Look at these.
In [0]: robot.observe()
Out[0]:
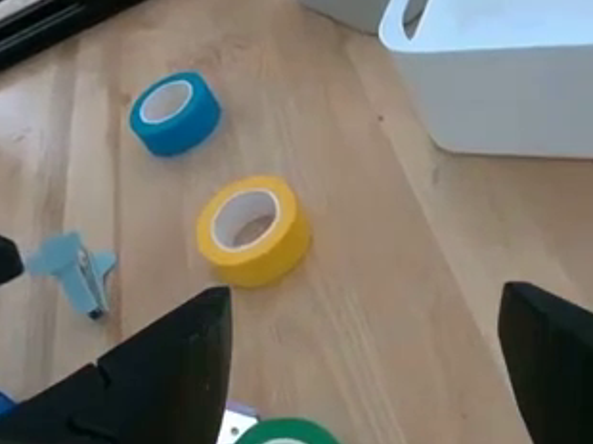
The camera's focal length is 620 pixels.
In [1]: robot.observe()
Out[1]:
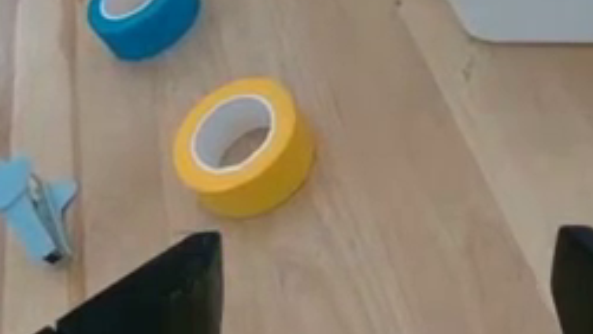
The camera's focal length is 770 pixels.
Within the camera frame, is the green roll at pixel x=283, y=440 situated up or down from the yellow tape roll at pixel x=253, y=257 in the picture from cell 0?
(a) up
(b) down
(b)
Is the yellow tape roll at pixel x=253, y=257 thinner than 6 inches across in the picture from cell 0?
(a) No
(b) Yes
(b)
